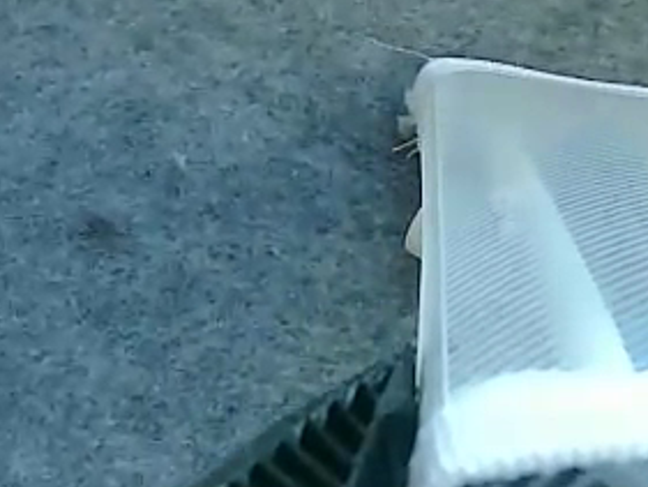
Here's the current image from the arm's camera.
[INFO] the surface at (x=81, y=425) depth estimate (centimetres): 27
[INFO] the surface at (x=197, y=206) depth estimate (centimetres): 30
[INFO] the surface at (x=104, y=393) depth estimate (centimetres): 27
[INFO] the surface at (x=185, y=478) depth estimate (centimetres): 26
